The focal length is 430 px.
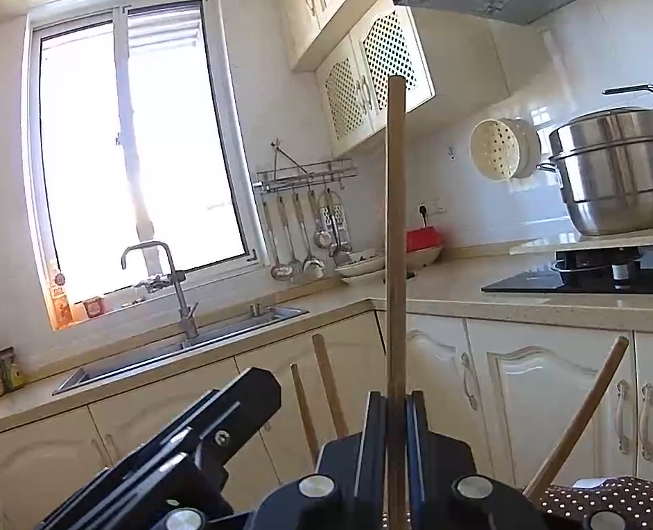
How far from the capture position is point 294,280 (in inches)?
68.64

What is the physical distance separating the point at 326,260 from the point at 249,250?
32.8 centimetres

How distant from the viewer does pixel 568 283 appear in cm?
74.1

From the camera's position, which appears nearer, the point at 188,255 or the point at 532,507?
the point at 532,507

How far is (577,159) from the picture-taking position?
731mm

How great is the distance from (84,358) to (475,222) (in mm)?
1609

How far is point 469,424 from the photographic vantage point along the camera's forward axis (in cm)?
95.9

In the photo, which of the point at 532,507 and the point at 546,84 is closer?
the point at 532,507

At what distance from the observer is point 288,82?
1.794m

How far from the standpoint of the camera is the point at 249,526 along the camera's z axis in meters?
0.067

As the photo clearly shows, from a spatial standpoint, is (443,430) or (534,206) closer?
(443,430)

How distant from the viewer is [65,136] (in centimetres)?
152.4

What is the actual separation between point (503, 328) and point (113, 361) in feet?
4.091

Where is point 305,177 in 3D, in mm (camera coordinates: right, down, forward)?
(-94, -369, 1789)

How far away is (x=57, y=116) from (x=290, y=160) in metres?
1.086

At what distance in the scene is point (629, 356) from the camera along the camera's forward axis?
1.679ft

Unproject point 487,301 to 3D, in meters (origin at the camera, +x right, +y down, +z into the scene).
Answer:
(0.317, 0.071, 0.801)
